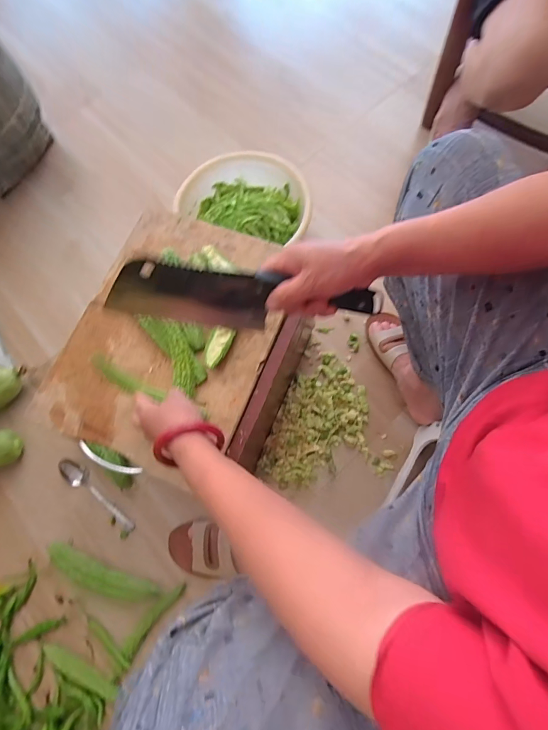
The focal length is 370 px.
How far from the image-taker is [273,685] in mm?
275

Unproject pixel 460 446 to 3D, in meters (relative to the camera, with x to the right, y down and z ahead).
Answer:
(0.172, 0.076, 0.343)

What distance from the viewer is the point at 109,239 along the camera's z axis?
0.894 m

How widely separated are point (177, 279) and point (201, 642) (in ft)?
1.033

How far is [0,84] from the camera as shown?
0.788 m

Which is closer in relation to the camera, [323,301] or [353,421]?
[323,301]

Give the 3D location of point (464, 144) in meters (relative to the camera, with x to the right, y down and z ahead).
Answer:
(0.209, -0.241, 0.406)

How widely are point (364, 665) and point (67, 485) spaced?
2.186ft

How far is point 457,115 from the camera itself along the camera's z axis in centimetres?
82.5

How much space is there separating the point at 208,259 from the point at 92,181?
2.172ft

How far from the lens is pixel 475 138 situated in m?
0.403

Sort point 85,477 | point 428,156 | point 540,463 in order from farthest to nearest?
point 85,477, point 428,156, point 540,463

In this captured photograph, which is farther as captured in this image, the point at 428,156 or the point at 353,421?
the point at 353,421

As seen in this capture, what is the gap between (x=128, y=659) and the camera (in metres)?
0.614

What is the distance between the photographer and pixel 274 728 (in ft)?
0.843

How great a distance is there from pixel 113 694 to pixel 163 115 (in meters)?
1.284

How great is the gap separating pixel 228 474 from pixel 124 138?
102.0 centimetres

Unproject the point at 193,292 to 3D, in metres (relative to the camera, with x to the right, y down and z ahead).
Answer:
(-0.082, -0.074, 0.377)

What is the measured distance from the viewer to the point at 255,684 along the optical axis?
275 millimetres

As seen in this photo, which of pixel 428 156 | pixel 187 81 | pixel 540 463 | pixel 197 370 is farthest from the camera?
pixel 187 81

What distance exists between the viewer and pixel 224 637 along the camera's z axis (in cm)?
30.7

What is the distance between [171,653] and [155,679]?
0.063 feet

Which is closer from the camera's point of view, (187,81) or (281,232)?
(281,232)
